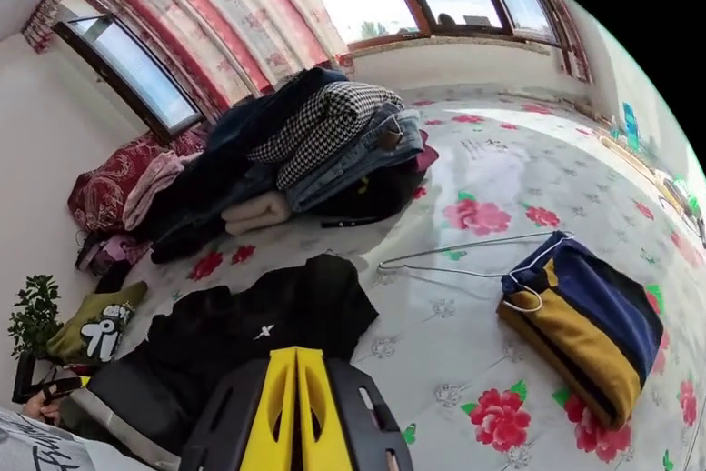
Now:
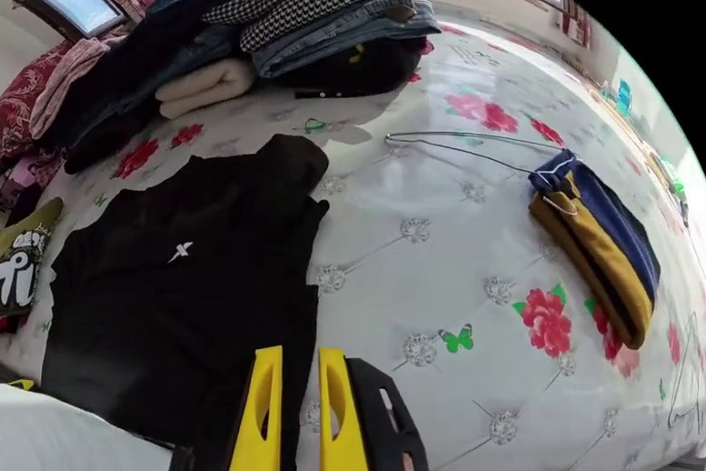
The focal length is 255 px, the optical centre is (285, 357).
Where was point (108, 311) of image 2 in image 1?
[170, 383]
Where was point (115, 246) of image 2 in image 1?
[183, 337]
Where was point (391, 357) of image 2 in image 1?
hidden
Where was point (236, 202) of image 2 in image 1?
[265, 321]
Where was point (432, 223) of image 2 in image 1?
[399, 340]
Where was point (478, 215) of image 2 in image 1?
[442, 329]
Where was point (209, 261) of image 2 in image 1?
[241, 362]
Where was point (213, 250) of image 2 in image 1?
[244, 355]
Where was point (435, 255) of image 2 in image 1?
[396, 368]
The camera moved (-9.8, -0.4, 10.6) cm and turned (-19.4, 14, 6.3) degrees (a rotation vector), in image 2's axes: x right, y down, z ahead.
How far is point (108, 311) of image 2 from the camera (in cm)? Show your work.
Same point in image 1: (170, 383)
Lens distortion: too large to triangulate
Estimated depth: about 33.8 cm
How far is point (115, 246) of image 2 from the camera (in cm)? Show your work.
Same point in image 1: (183, 337)
Lens distortion: too large to triangulate
Estimated depth: about 36.0 cm
